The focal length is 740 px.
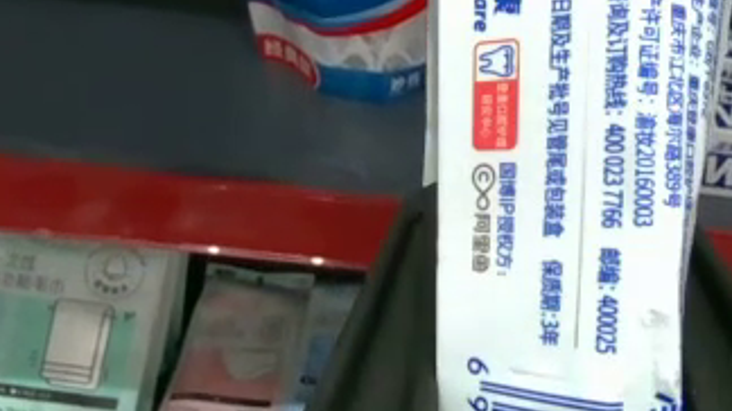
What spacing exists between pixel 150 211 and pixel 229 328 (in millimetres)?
417

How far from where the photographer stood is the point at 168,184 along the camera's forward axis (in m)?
0.38

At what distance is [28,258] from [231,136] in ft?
1.37

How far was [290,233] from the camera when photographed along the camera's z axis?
37.8cm

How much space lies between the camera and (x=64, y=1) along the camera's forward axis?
1.611ft

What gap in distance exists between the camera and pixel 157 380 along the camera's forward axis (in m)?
0.73

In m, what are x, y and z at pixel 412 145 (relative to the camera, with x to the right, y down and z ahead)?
(0.024, -0.031, 0.396)

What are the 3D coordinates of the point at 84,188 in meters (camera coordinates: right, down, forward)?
(-0.135, -0.007, 0.383)

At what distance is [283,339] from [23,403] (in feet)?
0.76

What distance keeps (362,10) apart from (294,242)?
12.4cm

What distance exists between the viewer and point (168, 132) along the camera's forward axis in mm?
395

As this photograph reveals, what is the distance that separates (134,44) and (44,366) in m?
0.38

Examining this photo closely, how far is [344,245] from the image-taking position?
0.38 metres

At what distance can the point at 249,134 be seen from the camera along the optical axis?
39.7 cm

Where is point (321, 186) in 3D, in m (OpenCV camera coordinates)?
(-0.021, -0.009, 0.370)

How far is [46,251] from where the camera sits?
72.9 centimetres

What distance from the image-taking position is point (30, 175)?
0.39 m
